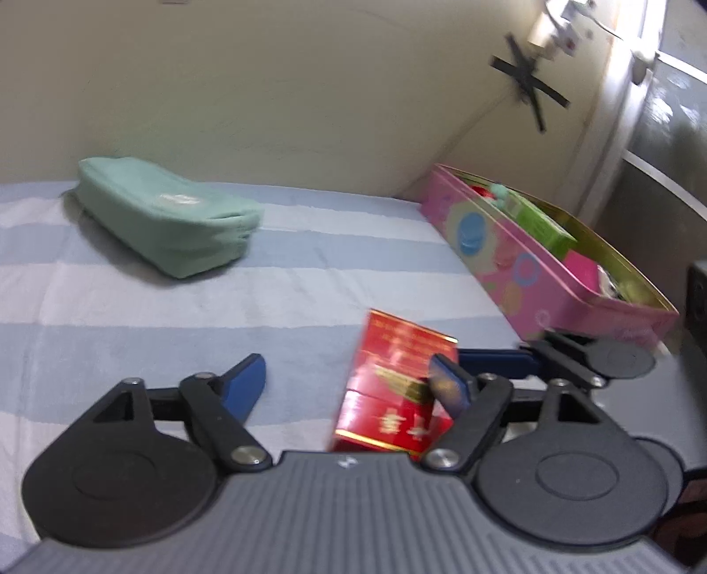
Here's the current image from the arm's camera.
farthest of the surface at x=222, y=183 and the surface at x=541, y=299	The surface at x=222, y=183
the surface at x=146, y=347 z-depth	14.1 centimetres
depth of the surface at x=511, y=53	33.3 centimetres
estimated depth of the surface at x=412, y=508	4.8 centimetres
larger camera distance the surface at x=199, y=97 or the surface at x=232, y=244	The surface at x=199, y=97
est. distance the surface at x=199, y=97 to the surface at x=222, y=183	10.1 centimetres
